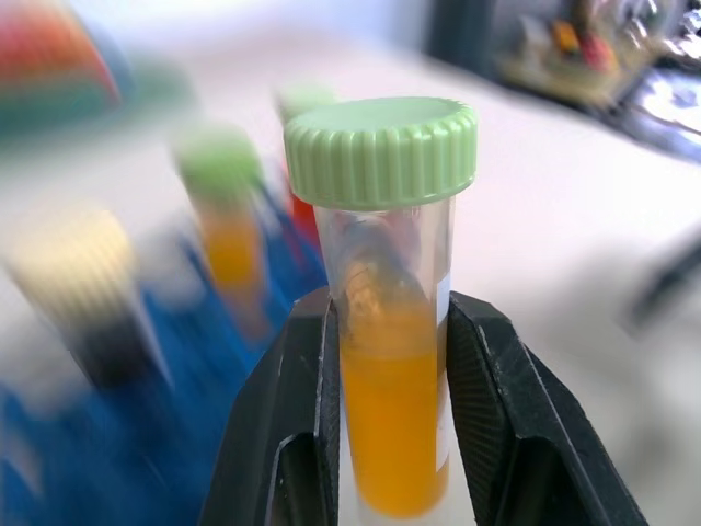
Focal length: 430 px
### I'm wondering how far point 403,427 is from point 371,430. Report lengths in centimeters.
0.7 cm

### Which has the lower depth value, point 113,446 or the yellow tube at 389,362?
the yellow tube at 389,362

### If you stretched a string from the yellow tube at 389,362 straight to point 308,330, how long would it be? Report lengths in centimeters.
1.9 cm

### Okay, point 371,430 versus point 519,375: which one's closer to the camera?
point 519,375

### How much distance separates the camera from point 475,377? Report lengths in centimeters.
7.2 cm

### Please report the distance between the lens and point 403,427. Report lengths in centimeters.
9.1 cm

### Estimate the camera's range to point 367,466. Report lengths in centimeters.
10.0 cm

